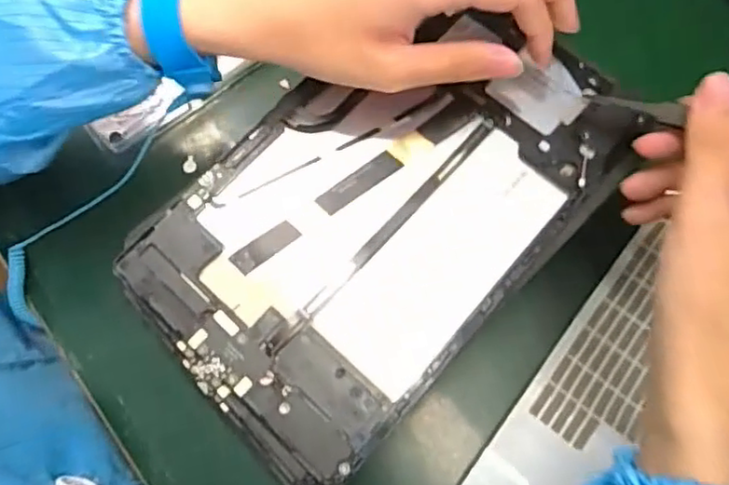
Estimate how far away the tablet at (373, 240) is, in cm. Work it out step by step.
Endpoints: (208, 398), (560, 47)
Physical size ≈ 24.7 cm
Size in the image = √((560 − 208)² + (398 − 47)²) = 497 px
Focal length ≈ 640 px
Depth = focal length × physical size / size in the image = 640 × 24.7 / 497 = 31.8 cm
